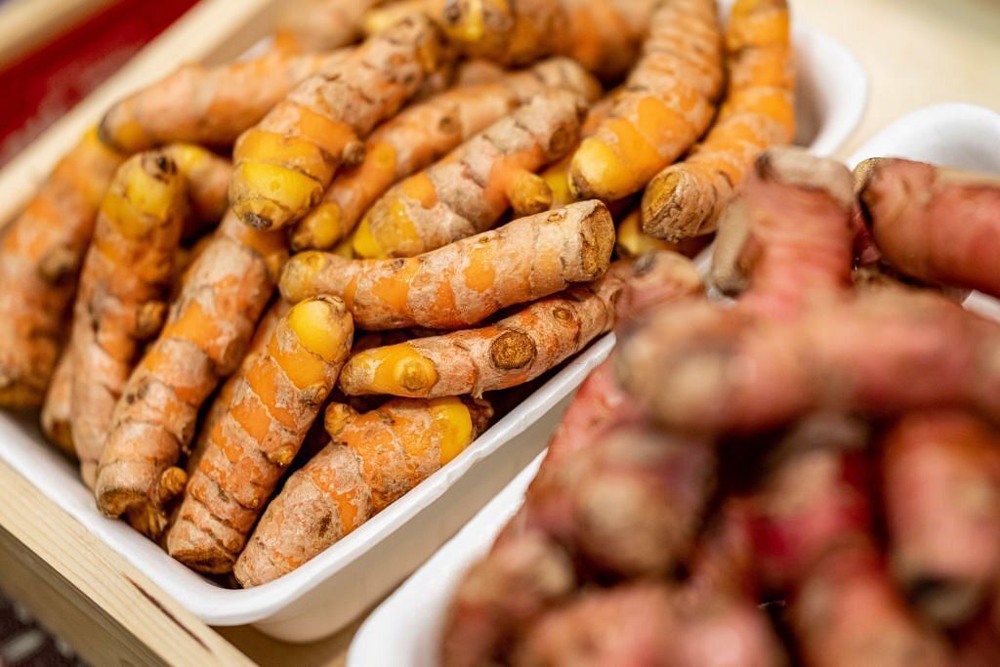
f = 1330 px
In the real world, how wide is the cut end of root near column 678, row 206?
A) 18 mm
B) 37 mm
A

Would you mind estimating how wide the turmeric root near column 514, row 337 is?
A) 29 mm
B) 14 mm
B

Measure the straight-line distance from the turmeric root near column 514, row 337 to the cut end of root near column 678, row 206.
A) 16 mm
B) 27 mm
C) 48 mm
C

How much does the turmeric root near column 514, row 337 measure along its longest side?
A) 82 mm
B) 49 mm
A

